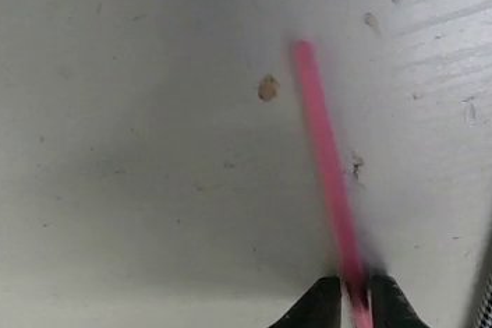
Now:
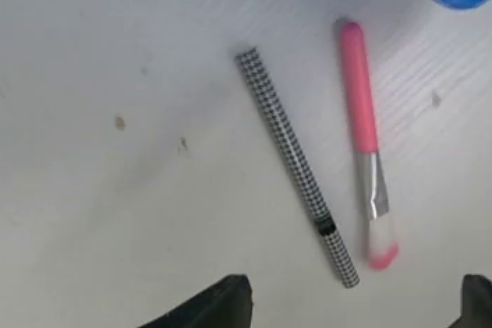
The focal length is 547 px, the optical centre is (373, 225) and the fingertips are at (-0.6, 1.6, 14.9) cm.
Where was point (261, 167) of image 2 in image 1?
[448, 254]
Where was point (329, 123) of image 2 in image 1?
out of view
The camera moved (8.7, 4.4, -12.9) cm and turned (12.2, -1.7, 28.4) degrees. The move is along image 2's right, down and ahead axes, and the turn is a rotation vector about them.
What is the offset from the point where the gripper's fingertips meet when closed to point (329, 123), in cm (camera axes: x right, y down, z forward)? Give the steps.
Same point in image 1: out of view, so can't triangulate
Estimated depth ≈ 25.5 cm
Right of the camera = (x - centre x) * depth / focal length = (329 - 373) * 25.5 / 547 = -2.1 cm
Down from the camera = (y - centre y) * depth / focal length = (123 - 225) * 25.5 / 547 = -4.8 cm
Offset = (right, down, depth) - fingertips = (-2.1, -4.8, 25.5) - (-0.6, 1.6, 14.9) = (-1.5, -6.4, 10.6) cm
Between the fingers? no
